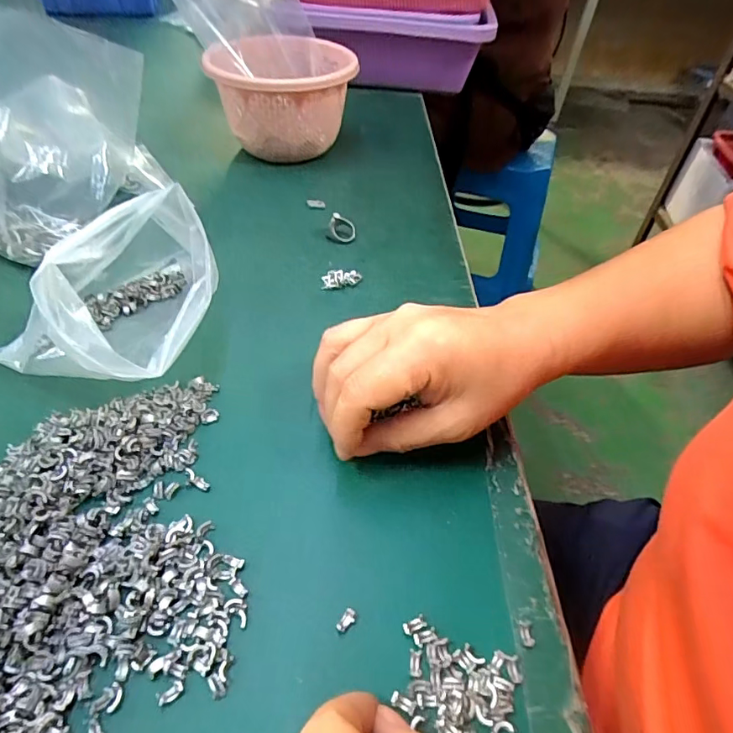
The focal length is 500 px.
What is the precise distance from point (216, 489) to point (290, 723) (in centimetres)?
11.0

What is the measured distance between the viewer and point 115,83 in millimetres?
372

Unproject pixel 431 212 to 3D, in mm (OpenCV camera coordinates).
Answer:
(61, -145, 466)

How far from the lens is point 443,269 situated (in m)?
0.407

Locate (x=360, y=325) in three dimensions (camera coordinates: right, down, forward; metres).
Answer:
(-0.003, -0.022, 0.260)

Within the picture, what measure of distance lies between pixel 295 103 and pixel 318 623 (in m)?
0.433

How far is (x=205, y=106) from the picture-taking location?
0.635 meters

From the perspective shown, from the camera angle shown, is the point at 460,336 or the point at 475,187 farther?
the point at 475,187

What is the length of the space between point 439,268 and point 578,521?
0.722 feet

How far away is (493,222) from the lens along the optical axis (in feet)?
5.021

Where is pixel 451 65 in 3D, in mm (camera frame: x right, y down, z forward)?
(108, -383, 630)

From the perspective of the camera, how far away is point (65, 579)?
0.716ft

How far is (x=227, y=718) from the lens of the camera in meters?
0.193

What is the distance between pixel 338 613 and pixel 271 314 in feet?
0.680

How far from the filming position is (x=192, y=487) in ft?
0.848

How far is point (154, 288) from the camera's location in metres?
0.367

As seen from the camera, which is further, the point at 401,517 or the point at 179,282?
the point at 179,282

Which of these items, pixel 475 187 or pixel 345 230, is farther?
pixel 475 187

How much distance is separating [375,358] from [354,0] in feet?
2.171

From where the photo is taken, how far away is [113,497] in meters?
0.251

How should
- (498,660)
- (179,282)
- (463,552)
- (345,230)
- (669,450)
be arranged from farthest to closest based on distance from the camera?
(669,450)
(345,230)
(179,282)
(463,552)
(498,660)

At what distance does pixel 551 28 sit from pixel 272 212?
0.764 metres

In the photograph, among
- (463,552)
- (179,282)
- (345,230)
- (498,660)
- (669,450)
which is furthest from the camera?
(669,450)
